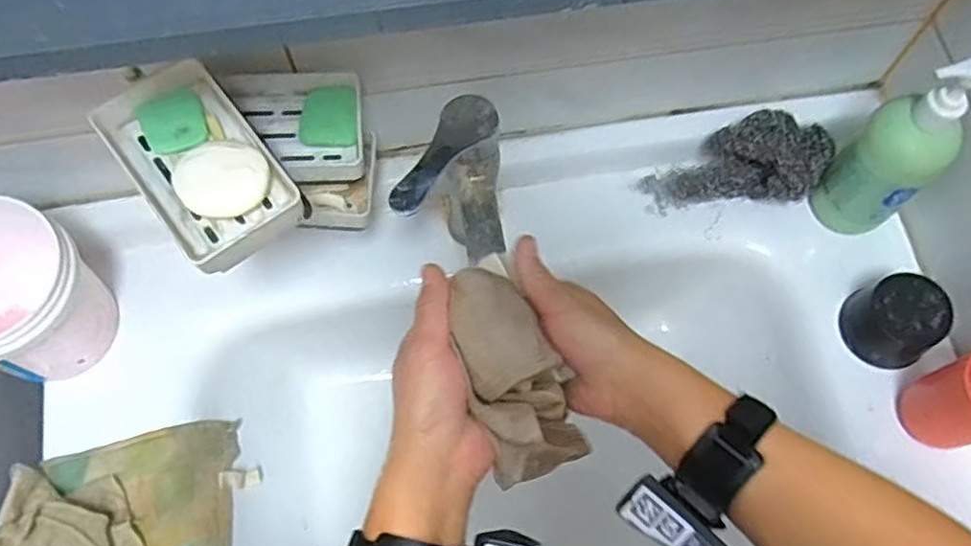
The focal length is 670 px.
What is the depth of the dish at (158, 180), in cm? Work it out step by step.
Opposite edges: (136, 80), (260, 249)
True size ≈ 13.3 cm
Apparent size = √((260 - 136)² + (249 - 80)²) = 210 px
Distance from the camera = focal length × true size / apparent size = 670 × 13.3 / 210 = 42.4 cm
